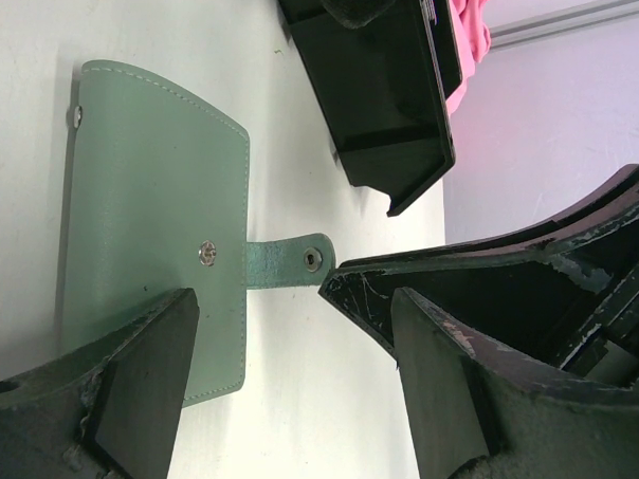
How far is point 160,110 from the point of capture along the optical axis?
14.3cm

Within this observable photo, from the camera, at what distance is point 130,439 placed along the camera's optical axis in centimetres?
8.9

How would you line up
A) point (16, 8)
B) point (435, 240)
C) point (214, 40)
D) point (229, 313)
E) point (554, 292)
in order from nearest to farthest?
point (16, 8)
point (554, 292)
point (229, 313)
point (214, 40)
point (435, 240)

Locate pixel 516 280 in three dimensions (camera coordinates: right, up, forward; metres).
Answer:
(0.064, -0.014, 0.153)

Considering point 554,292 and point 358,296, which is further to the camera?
point 358,296

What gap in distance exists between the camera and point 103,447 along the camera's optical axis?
7.6 centimetres

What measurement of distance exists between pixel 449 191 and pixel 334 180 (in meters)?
0.502

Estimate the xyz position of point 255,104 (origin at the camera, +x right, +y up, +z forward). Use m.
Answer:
(-0.032, 0.068, 0.228)

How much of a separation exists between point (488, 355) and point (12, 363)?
112mm

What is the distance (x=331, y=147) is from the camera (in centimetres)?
31.8

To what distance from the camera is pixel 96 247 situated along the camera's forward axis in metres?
0.122

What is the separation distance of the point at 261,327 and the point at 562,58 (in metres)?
0.738

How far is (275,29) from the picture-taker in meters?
0.256

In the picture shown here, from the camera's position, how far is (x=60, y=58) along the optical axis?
13.0cm

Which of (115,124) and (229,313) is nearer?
(115,124)

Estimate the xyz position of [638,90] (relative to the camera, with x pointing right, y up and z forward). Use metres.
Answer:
(0.459, 0.215, 0.677)

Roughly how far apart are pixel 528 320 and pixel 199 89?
15.3cm

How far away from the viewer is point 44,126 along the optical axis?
124 millimetres

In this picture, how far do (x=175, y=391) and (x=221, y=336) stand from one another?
0.047m

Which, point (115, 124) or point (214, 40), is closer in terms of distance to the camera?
point (115, 124)

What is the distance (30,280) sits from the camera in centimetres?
11.7

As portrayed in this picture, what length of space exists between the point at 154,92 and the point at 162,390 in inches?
3.54

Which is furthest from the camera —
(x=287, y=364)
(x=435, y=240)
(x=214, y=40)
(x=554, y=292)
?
(x=435, y=240)
